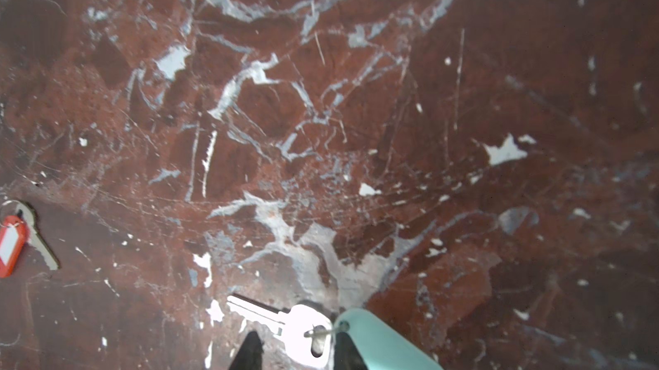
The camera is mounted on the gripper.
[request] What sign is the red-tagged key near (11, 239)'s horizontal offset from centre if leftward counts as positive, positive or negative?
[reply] positive
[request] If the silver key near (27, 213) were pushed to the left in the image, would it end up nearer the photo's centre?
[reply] no
